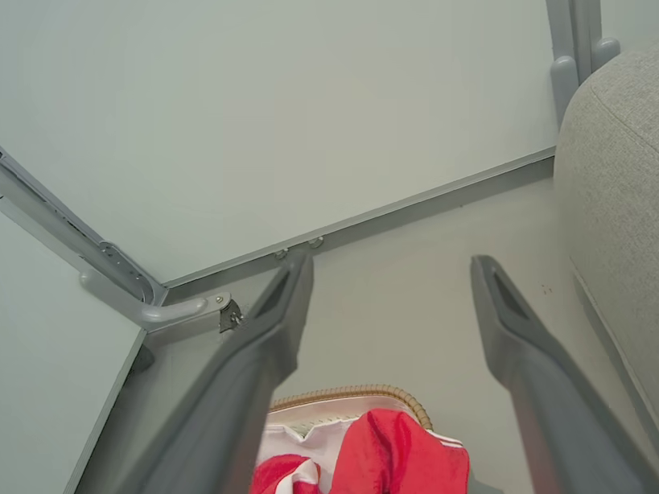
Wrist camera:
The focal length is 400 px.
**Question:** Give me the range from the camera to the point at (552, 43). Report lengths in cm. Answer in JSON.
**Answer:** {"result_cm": 56.0}

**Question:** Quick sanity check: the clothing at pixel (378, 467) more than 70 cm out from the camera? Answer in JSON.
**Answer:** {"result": false}

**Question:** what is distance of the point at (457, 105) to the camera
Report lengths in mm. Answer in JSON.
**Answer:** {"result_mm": 641}

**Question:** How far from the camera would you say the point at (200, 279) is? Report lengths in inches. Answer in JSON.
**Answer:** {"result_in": 39.8}

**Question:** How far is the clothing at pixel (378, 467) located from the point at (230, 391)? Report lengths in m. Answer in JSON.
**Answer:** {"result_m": 0.321}

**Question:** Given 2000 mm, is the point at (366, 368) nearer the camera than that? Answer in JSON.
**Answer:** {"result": true}

